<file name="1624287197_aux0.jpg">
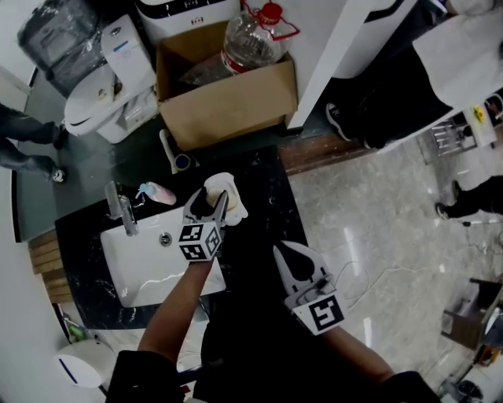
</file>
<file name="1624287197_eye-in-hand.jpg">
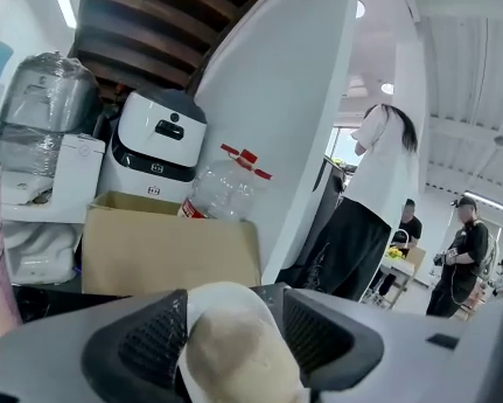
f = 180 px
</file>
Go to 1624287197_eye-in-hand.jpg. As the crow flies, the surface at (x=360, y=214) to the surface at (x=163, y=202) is 103.8 cm.
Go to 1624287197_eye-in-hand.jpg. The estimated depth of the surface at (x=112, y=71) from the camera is 120.6 cm.
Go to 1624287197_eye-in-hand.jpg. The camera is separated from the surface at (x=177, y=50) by 121.3 cm.
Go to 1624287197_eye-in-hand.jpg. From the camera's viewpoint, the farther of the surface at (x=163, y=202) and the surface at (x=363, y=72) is the surface at (x=363, y=72).
